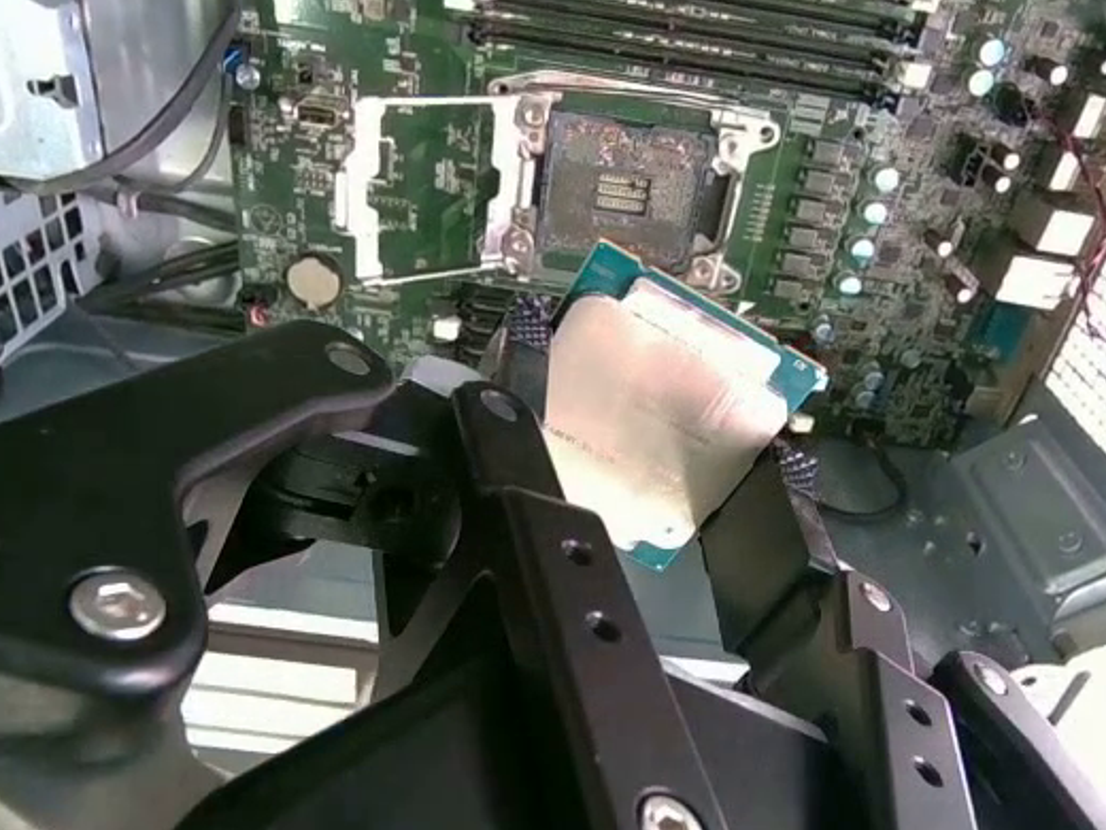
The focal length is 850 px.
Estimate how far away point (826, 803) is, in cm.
8.2
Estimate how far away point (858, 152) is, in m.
0.299
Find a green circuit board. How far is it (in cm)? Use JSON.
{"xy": [811, 54], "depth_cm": 27.9}
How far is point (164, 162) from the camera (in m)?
0.321
